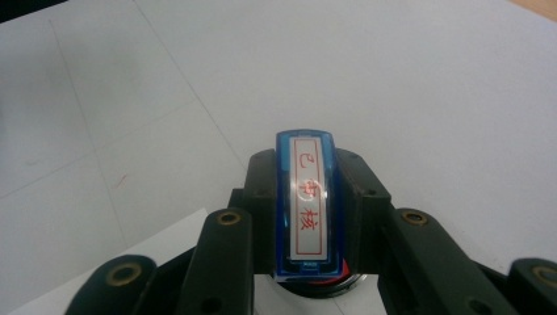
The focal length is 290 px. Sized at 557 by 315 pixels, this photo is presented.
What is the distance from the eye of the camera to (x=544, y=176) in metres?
0.180

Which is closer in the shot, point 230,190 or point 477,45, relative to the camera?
point 230,190

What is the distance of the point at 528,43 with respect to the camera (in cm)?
24.2

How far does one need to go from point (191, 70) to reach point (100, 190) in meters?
0.129

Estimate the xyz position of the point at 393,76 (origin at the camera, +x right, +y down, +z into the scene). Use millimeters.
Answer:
(96, -67, 237)

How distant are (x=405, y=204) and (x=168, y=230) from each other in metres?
0.152

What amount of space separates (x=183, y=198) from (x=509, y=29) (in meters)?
0.312

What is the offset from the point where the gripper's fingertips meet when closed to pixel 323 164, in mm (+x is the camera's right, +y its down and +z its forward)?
(6, -4, -21)

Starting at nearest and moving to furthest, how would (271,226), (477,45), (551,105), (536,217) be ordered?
(271,226) → (536,217) → (551,105) → (477,45)

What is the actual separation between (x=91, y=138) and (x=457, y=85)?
0.981ft

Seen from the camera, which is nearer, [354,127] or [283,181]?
[283,181]

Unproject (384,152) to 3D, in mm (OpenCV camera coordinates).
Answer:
(75, -3, 200)

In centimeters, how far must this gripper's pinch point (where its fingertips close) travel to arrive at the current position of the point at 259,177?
3.0

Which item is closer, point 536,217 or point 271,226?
point 271,226

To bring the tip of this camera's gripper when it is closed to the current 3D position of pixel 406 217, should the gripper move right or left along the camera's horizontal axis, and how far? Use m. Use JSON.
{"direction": "right", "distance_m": 0.023}

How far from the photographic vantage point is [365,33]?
0.268m

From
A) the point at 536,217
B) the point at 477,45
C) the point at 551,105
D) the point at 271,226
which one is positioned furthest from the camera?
the point at 477,45

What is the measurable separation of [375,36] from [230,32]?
14.0 centimetres

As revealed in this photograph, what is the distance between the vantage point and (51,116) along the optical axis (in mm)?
250

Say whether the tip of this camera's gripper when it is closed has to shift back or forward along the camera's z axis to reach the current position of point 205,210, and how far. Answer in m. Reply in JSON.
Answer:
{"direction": "forward", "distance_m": 0.078}

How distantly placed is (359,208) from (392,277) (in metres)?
0.018

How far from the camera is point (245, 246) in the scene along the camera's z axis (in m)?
0.061

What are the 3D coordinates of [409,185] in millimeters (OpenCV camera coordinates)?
(86, 19, 186)

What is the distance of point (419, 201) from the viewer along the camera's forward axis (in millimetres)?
179

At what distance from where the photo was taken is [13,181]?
217 millimetres

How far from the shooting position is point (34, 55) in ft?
0.972

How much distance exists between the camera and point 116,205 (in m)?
0.199
